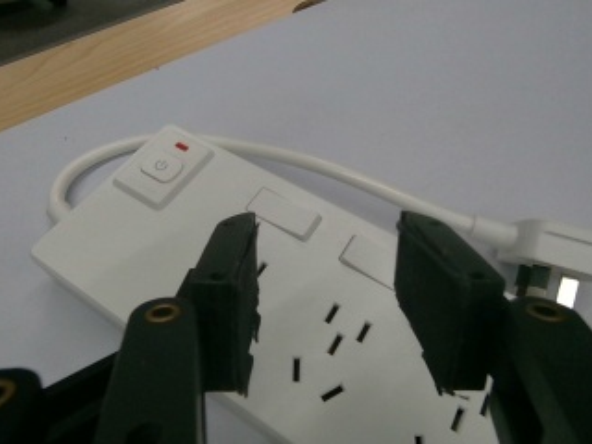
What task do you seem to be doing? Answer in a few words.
Reaching for a power strip

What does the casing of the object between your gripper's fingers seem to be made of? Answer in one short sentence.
It seems to be made of hard plastic.

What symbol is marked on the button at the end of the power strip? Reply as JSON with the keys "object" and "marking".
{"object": "button", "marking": "power symbol"}

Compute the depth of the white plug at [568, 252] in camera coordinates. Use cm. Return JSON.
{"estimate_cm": 15.2}

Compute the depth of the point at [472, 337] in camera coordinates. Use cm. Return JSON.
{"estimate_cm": 7.5}

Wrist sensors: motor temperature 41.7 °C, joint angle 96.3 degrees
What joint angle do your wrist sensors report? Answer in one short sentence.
The joint angle is 96.3 degrees.

